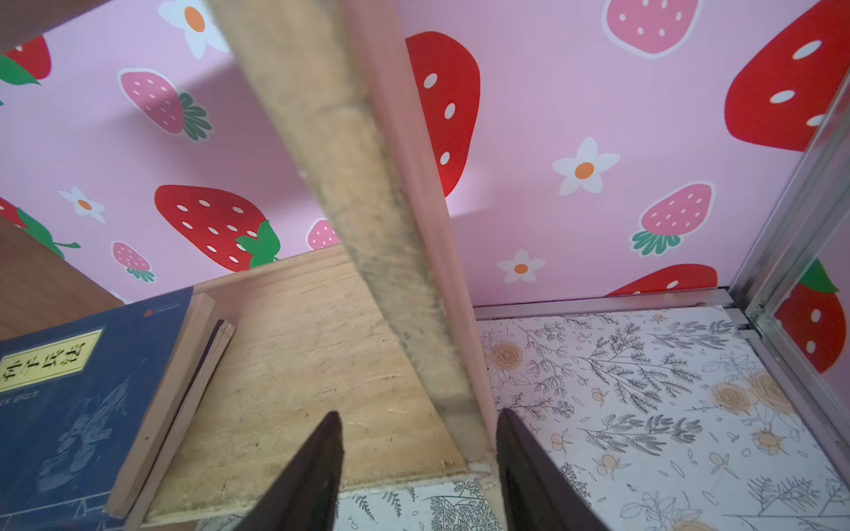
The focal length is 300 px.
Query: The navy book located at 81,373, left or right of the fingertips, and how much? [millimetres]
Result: Looks like 247 millimetres to the left.
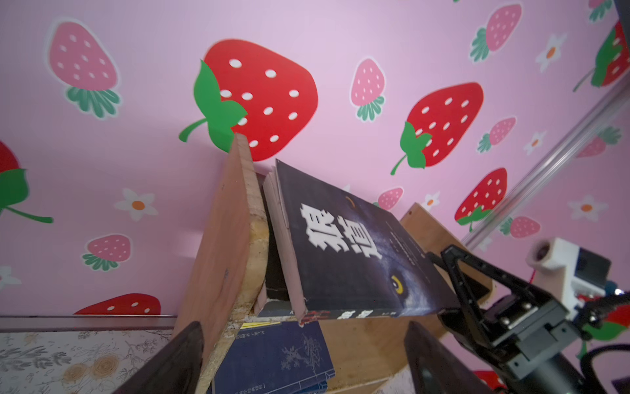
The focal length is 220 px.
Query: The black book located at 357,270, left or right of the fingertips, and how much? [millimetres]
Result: Looks like 43 millimetres to the right.
